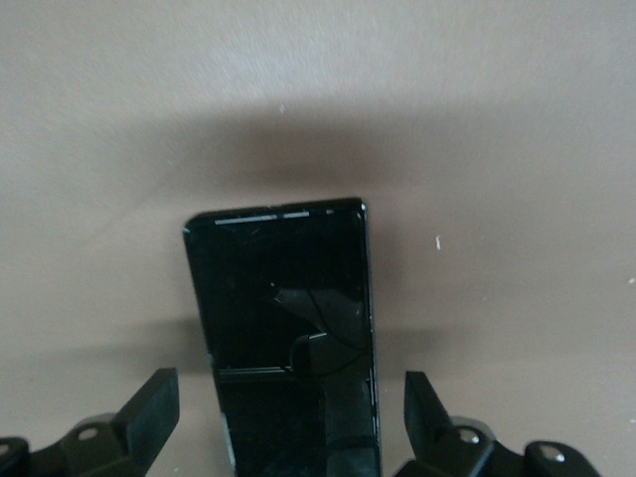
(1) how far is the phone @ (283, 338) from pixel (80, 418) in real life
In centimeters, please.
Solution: 11.3 centimetres.
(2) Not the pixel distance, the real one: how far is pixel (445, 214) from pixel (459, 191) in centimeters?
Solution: 1.1 centimetres.
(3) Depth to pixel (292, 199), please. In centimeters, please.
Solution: 15.4 centimetres.
